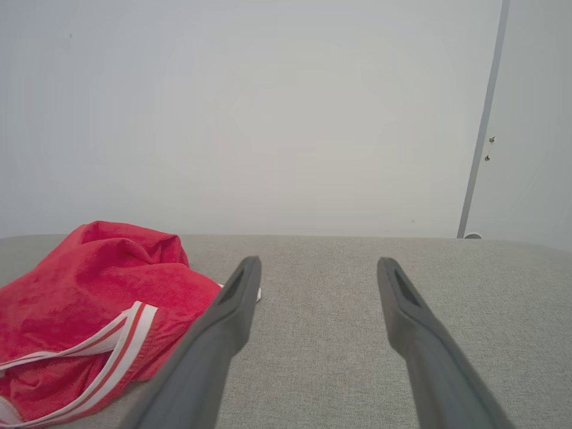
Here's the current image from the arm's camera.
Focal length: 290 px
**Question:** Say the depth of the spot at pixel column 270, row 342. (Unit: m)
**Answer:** 0.277 m

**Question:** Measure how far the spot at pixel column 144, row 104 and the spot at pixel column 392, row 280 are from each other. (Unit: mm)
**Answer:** 644 mm

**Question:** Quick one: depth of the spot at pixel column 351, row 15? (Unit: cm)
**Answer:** 48.6 cm

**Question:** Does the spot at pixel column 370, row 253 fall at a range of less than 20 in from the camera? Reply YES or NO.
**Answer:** YES

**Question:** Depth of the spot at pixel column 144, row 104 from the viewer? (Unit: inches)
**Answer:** 23.7 in

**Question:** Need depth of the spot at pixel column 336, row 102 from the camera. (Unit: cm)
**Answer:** 55.0 cm

